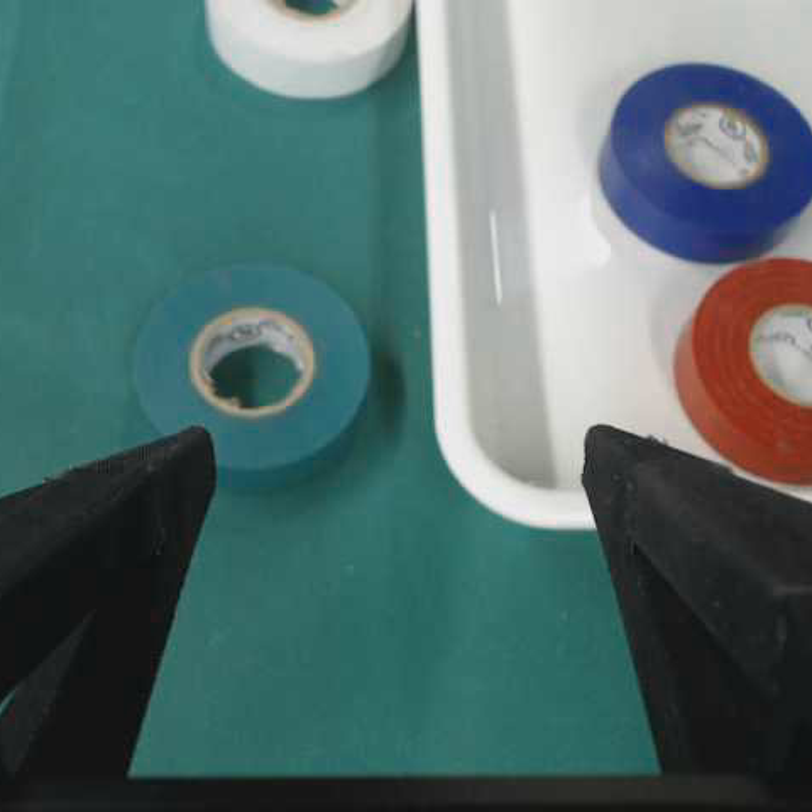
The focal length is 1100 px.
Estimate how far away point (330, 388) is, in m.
0.33
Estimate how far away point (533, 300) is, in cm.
36.8
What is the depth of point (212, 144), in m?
0.39
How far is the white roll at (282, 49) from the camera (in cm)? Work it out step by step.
Physical size ≈ 6.9 cm
Edge pixels: (213, 49), (403, 49)
Apparent size = 403 - 213 = 190 px
Distance = focal length × physical size / apparent size = 1100 × 6.9 / 190 = 39.9 cm
